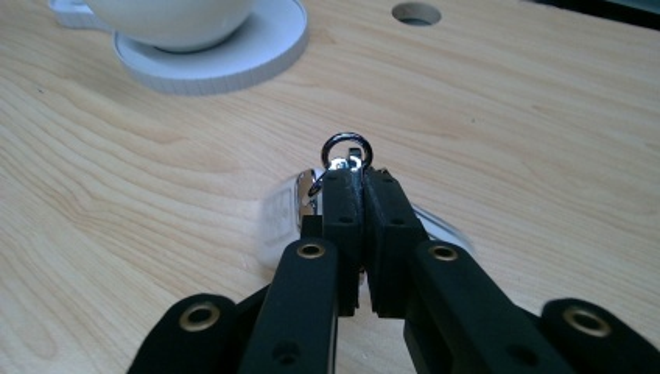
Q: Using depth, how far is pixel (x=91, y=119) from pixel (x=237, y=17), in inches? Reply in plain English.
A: The straight-line distance between pixel (x=91, y=119) and pixel (x=237, y=17) is 5.2 in.
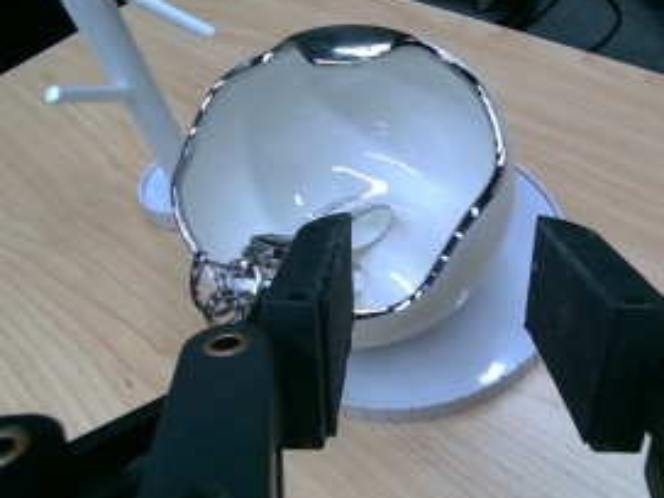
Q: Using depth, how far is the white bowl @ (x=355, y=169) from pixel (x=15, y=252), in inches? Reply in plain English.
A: The straight-line distance between the white bowl @ (x=355, y=169) and pixel (x=15, y=252) is 8.7 in.
